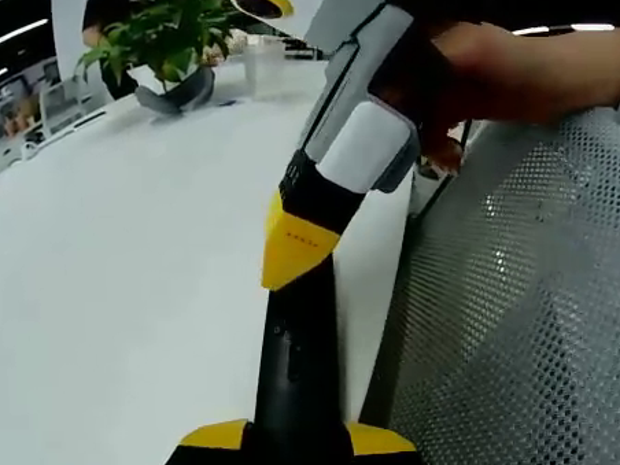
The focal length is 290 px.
[request] nearer the camera? the white table at pixel (93,281) or the long black remote at pixel (294,371)
[reply] the long black remote
[request] camera distance: point (199,377) less than point (200,61)?
[reply] yes
[request] Guess how far point (128,221) is from the lens. [centimetres]
[reply] approx. 23.7 cm
[request] Could you estimate how much farther point (205,88) is from the camera than point (369,76) in centimetres?
[reply] approx. 45.0 cm
[request] What is the distance between the camera and point (253,265) in centimetres?
[reply] approx. 19.3 cm
[request] From the camera, how far is point (283,65) in centimetres?
[reply] approx. 52.1 cm
